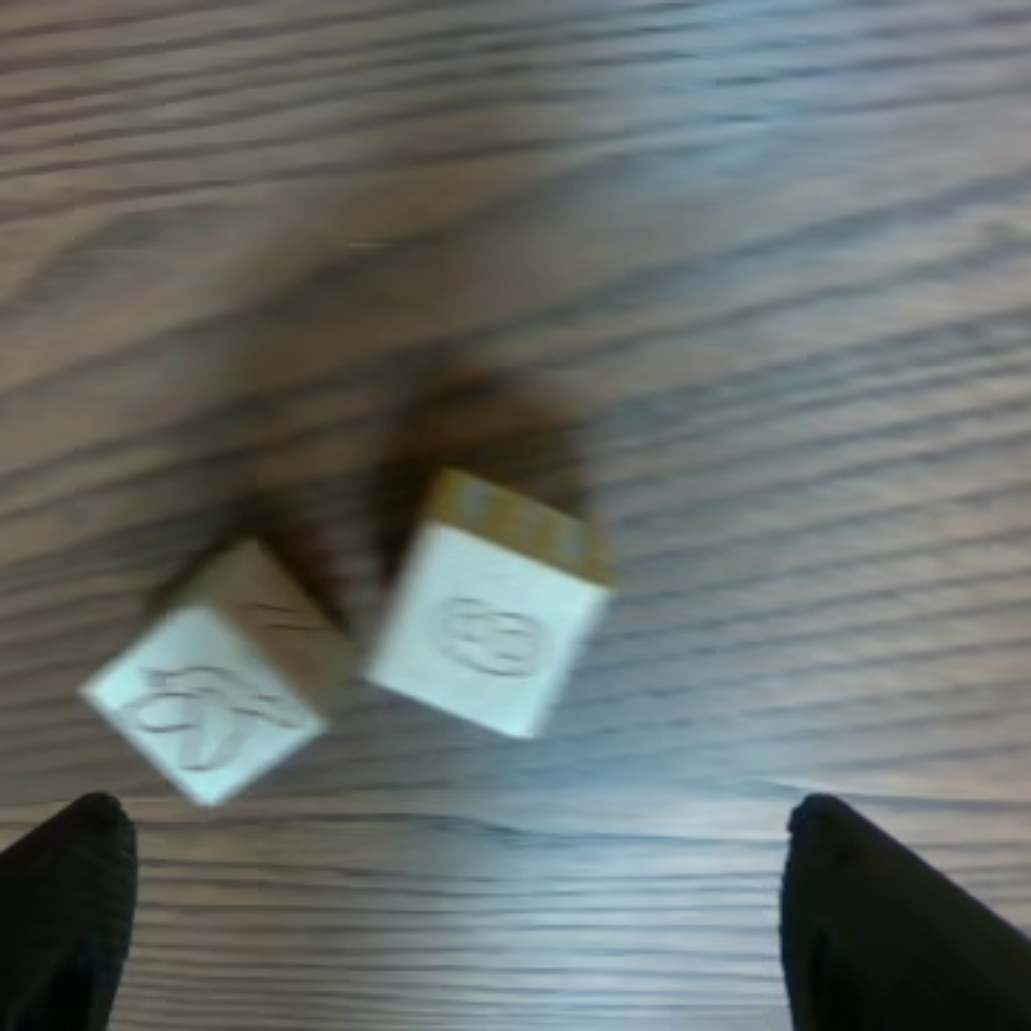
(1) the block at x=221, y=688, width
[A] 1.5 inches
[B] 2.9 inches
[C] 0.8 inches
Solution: [A]
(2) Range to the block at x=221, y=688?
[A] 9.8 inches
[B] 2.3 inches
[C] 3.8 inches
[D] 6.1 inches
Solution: [D]
